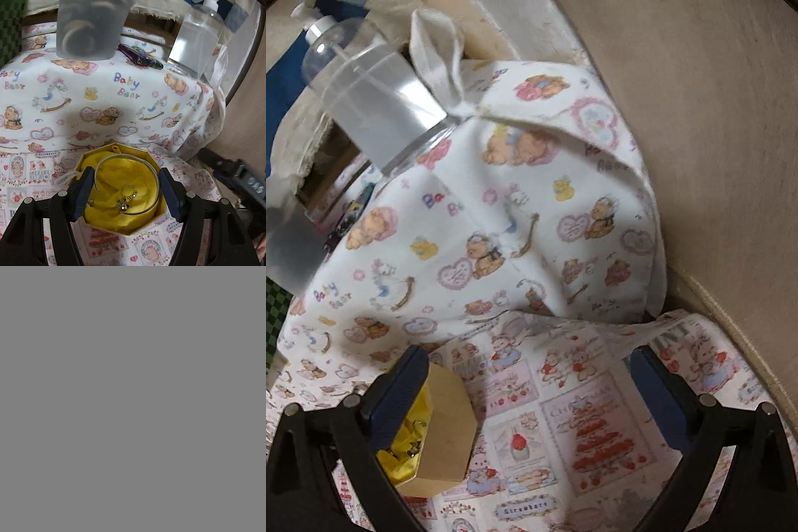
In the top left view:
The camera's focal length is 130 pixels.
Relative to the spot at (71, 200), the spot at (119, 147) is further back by 0.12 meters.
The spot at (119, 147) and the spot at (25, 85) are 0.15 meters apart.
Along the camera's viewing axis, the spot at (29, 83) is 0.09 meters out.
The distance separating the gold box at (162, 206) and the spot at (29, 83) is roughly 0.20 meters.
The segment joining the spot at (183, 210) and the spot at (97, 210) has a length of 0.10 meters.
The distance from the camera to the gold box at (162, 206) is 0.13 meters.
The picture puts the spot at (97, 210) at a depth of 0.12 meters.
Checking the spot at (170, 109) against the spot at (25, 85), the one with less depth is the spot at (25, 85).
